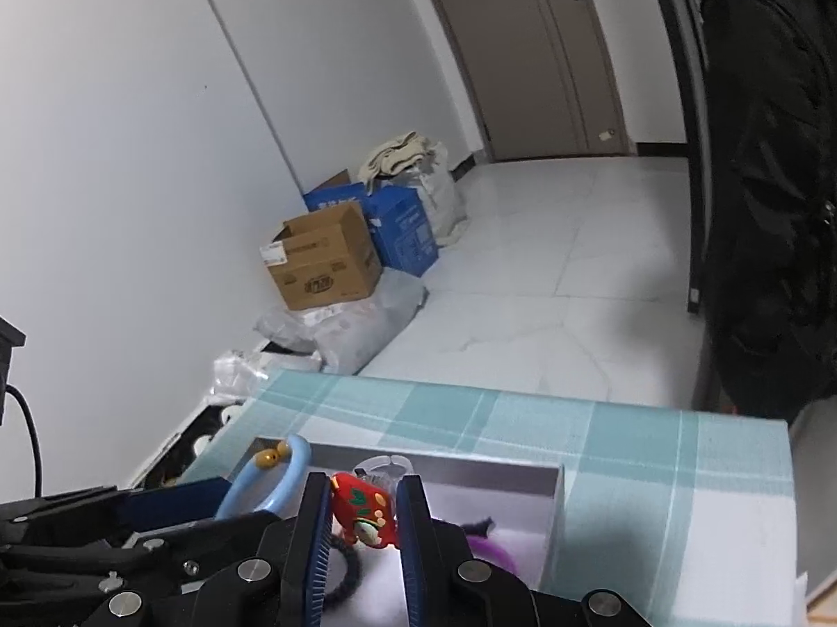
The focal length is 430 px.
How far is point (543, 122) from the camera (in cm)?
186.3
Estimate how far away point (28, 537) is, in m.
0.124
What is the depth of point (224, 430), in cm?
38.0
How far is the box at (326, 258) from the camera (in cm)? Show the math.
Physical size: about 28.7 cm
Edge pixels: (272, 276), (372, 244)
Size in pixels = sqrt((372 - 272)^2 + (276 - 244)^2) = 105 px
Depth = focal length * physical size / size in pixels = 430 * 28.7 / 105 = 117.5 cm
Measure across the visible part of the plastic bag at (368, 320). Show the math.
Physical size: about 39.7 cm
Edge pixels: (289, 348), (423, 302)
Size in pixels = sqrt((423 - 289)^2 + (348 - 302)^2) = 142 px
